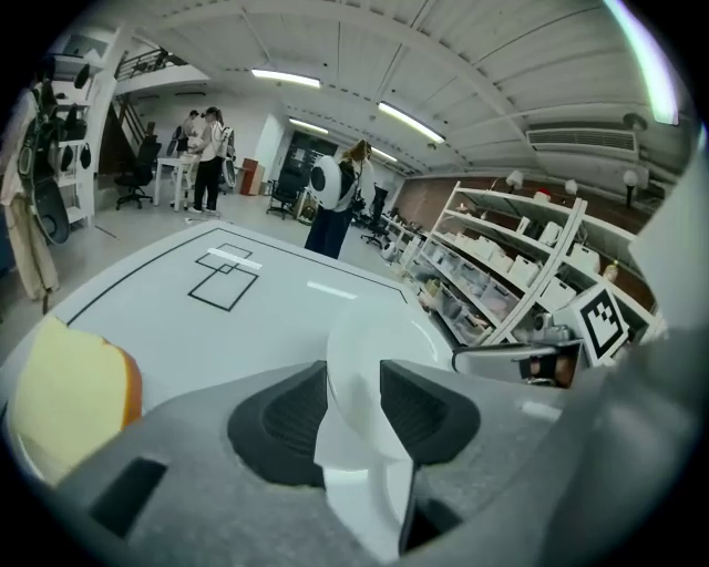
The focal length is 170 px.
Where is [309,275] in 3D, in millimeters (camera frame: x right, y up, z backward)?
(-89, 9, -333)

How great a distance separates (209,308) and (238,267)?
0.11 metres

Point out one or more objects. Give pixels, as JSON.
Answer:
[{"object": "yellow block", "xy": [65, 388]}]

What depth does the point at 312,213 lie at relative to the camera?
3.57 meters

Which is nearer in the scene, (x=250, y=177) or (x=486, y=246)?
(x=486, y=246)

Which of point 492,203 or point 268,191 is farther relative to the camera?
point 268,191

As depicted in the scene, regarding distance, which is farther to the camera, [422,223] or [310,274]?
[422,223]

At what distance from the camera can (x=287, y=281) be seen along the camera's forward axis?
283mm

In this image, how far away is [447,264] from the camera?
7.651ft

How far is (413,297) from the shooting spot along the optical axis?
0.45 metres

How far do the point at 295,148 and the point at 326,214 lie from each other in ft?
16.72

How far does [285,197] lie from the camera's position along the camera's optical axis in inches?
129.49

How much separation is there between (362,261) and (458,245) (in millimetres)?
1603

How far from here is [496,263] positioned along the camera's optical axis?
1.52m

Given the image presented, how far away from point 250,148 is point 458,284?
5.67 meters

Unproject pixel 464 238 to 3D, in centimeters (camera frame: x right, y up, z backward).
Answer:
(161.3, 59.3, -214.0)

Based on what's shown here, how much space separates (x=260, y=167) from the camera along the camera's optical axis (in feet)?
13.11

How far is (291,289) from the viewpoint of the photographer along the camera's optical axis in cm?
27.1
